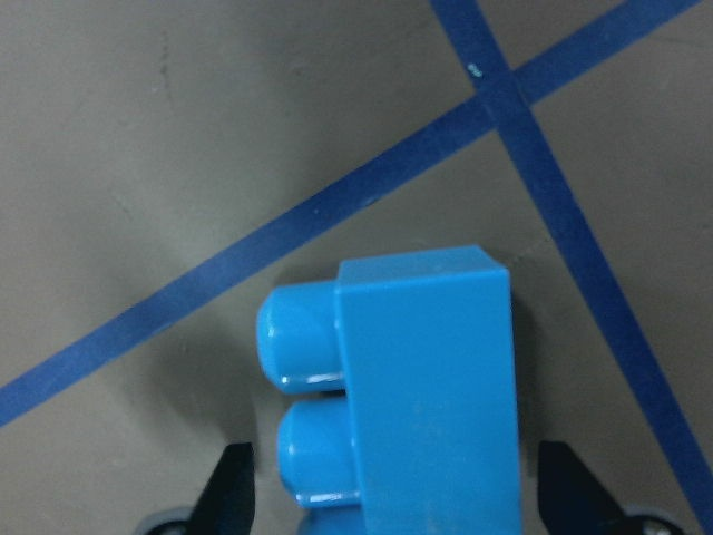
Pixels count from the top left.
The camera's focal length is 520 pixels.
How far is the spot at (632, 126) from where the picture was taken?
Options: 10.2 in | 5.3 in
5.3 in
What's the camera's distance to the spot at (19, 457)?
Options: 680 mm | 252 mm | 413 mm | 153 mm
153 mm
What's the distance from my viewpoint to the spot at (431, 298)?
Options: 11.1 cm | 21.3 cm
11.1 cm
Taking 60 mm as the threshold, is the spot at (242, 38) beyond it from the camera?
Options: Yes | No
Yes
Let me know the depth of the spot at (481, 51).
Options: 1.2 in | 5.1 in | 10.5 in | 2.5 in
5.1 in
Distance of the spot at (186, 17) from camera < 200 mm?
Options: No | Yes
Yes
